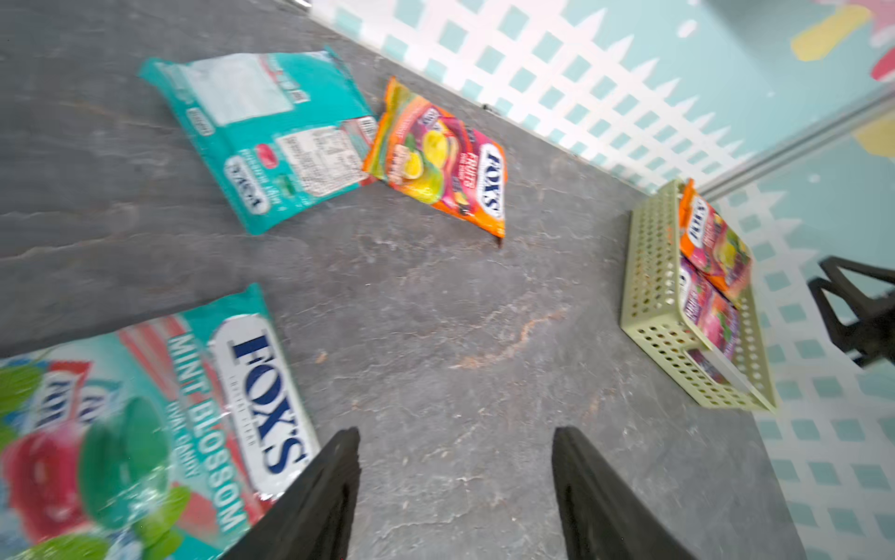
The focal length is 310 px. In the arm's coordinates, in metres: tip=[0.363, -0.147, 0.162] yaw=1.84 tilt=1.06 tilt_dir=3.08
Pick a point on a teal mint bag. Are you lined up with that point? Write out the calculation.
Teal mint bag: at (145, 426)
Going straight down, the gripper lands at: (337, 450)
Error right in the picture ≈ -0.100 m
Error up in the picture ≈ 0.010 m
Picture right, in the arm's axes = (cos(yaw), sin(yaw)) = (cos(1.84), sin(1.84)) = (-0.266, 0.964)
Picture up, in the arm's axes = (-sin(yaw), cos(yaw)) = (-0.964, -0.266)
Move = error right · picture right + error up · picture up = -0.100 · (-0.266, 0.964) + 0.010 · (-0.964, -0.266) = (0.017, -0.099) m
New position = tip + move = (0.363, -0.147) + (0.017, -0.099) = (0.380, -0.246) m
Distance to move = √(0.017² + (-0.099)²) = 0.100 m
Lined up (within 0.02 m)? 0.100 ≥ 0.02, so no
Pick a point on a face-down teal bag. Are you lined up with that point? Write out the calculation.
Face-down teal bag: at (271, 136)
Going straight down, the gripper lands at: (337, 450)
Error right in the picture ≈ -0.091 m
Error up in the picture ≈ 0.197 m
Picture right, in the arm's axes = (cos(yaw), sin(yaw)) = (cos(1.84), sin(1.84)) = (-0.266, 0.964)
Picture up, in the arm's axes = (-sin(yaw), cos(yaw)) = (-0.964, -0.266)
Move = error right · picture right + error up · picture up = -0.091 · (-0.266, 0.964) + 0.197 · (-0.964, -0.266) = (-0.166, -0.140) m
New position = tip + move = (0.363, -0.147) + (-0.166, -0.140) = (0.197, -0.287) m
Distance to move = √((-0.166)² + (-0.140)²) = 0.217 m
Lined up (within 0.02 m)? 0.217 ≥ 0.02, so no
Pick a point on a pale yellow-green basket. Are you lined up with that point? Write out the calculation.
Pale yellow-green basket: at (649, 290)
Going straight down, the gripper lands at: (337, 450)
Error right in the picture ≈ 0.365 m
Error up in the picture ≈ 0.177 m
Picture right, in the arm's axes = (cos(yaw), sin(yaw)) = (cos(1.84), sin(1.84)) = (-0.266, 0.964)
Picture up, in the arm's axes = (-sin(yaw), cos(yaw)) = (-0.964, -0.266)
Move = error right · picture right + error up · picture up = 0.365 · (-0.266, 0.964) + 0.177 · (-0.964, -0.266) = (-0.268, 0.305) m
New position = tip + move = (0.363, -0.147) + (-0.268, 0.305) = (0.095, 0.158) m
Distance to move = √((-0.268)² + 0.305²) = 0.406 m
Lined up (within 0.02 m)? 0.406 ≥ 0.02, so no
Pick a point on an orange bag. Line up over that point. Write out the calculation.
Orange bag: at (445, 164)
Going straight down, the gripper lands at: (337, 450)
Error right in the picture ≈ 0.064 m
Error up in the picture ≈ 0.253 m
Picture right, in the arm's axes = (cos(yaw), sin(yaw)) = (cos(1.84), sin(1.84)) = (-0.266, 0.964)
Picture up, in the arm's axes = (-sin(yaw), cos(yaw)) = (-0.964, -0.266)
Move = error right · picture right + error up · picture up = 0.064 · (-0.266, 0.964) + 0.253 · (-0.964, -0.266) = (-0.261, -0.006) m
New position = tip + move = (0.363, -0.147) + (-0.261, -0.006) = (0.102, -0.153) m
Distance to move = √((-0.261)² + (-0.006)²) = 0.261 m
Lined up already (within 0.02 m)? 0.261 ≥ 0.02, so no
